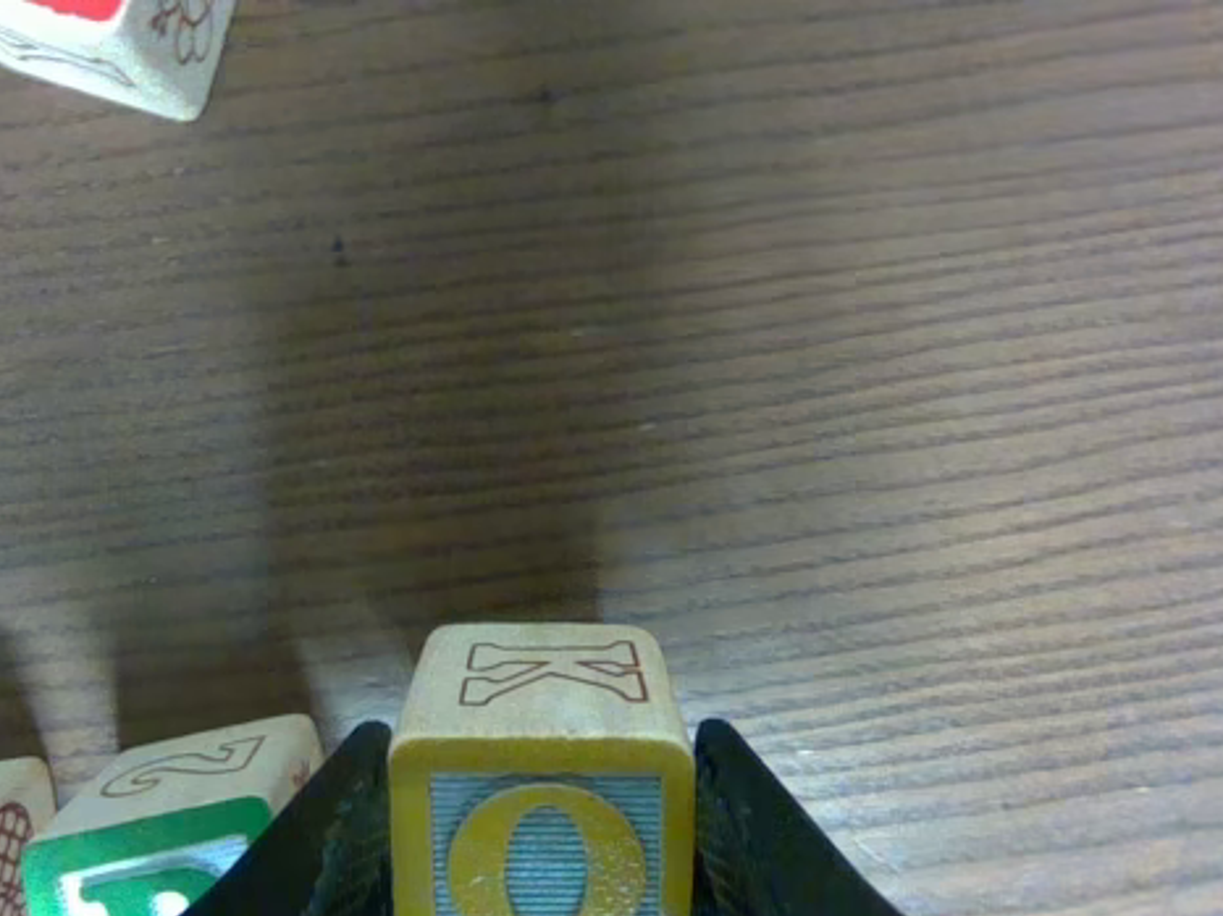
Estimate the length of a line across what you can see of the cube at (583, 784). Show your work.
Actual size ≈ 2.8 cm
Opposite edges: (389, 784), (691, 784)
Apparent size = 691 - 389 = 302 px
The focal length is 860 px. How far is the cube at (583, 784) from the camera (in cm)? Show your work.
Depth = focal length * actual size / apparent size = 860 * 2.8 / 302 = 8.0 cm
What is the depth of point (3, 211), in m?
0.122
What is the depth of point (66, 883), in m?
0.097
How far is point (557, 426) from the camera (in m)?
0.130
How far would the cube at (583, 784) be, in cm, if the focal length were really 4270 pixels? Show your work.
Depth = focal length * actual size / apparent size = 4270 * 2.8 / 302 = 39.6 cm
